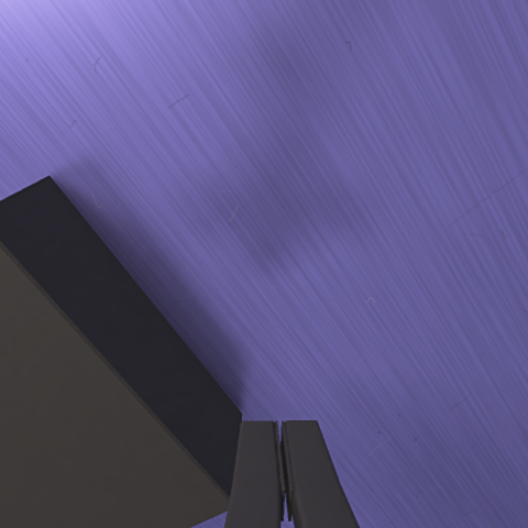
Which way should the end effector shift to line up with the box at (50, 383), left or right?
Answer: Left.
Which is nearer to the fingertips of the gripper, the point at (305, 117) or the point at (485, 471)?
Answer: The point at (305, 117).
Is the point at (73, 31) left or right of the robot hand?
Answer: Left.
